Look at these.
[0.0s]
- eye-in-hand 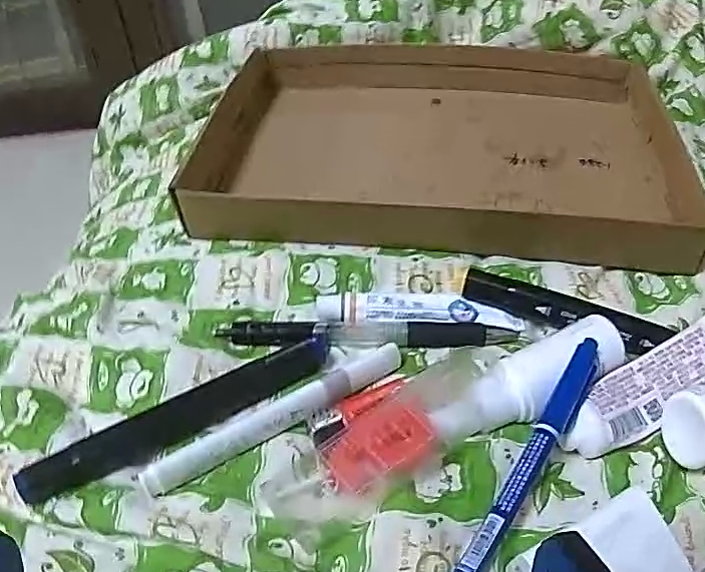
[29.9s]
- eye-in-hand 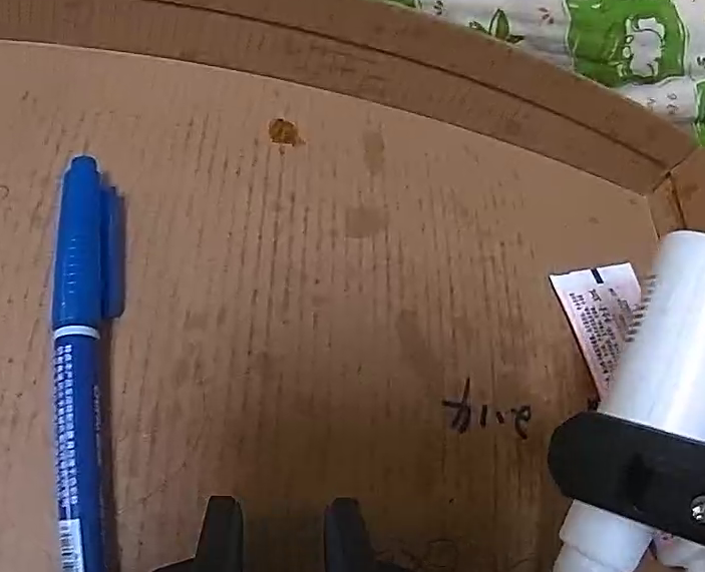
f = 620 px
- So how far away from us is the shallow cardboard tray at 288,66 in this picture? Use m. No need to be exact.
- about 0.19 meters
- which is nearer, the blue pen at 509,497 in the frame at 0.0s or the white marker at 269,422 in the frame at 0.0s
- the blue pen
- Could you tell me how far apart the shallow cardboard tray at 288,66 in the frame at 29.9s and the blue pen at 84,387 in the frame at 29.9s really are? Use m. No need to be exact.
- about 0.12 meters
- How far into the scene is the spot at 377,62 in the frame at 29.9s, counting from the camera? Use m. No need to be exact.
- about 0.19 meters
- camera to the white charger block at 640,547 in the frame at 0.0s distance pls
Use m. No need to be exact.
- about 0.19 meters
